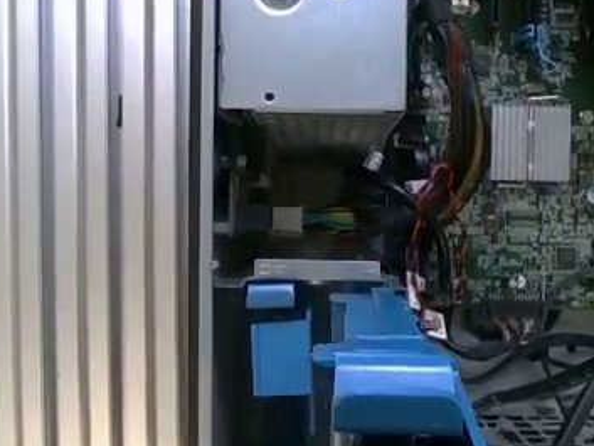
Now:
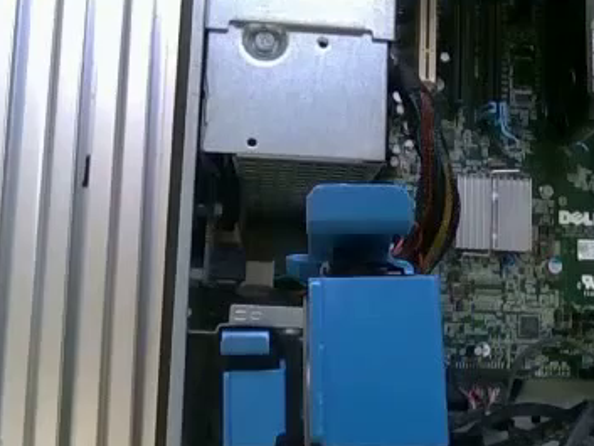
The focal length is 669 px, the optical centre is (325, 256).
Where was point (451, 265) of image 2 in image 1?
[486, 197]
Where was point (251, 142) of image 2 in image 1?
[269, 96]
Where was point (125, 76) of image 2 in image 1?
[151, 12]
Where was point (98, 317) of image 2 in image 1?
[139, 256]
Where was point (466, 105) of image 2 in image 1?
[503, 28]
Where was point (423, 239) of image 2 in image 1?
[454, 178]
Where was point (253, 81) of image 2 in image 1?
[268, 33]
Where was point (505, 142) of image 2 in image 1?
[544, 66]
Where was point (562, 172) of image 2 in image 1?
out of view
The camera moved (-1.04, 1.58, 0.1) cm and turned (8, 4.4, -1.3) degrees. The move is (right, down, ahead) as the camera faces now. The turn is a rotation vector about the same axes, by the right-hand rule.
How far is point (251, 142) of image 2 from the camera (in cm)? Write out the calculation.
Match in image 1: (269, 96)
Lens distortion: small
Without the rotation = (269, 96) rotated by (-8, -4.4, 1.3) degrees = (221, 189)
Disparity in y = 189 - 142 = 47 px
Pixels from centre = 189 - 256 = -67 px
Depth = (focal length × move down - pixels from centre × move ahead) / disparity = (669 × 1.58 - (-67) × 0.1) / 47 = (1057.02 - (-6.7)) / 47 = 1063.72 / 47 = 22.6 cm
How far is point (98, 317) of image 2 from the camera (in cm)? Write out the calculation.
Match in image 1: (139, 256)
Lens distortion: small
Without the rotation = (139, 256) rotated by (-8, -4.4, 1.3) degrees = (79, 346)
Disparity in y = 346 - 317 = 29 px
Pixels from centre = 346 - 256 = 90 px
Depth = (focal length × move down - pixels from centre × move ahead) / disparity = (669 × 1.58 - 90 × 0.1) / 29 = (1057.02 - 9) / 29 = 1048.02 / 29 = 36.1 cm
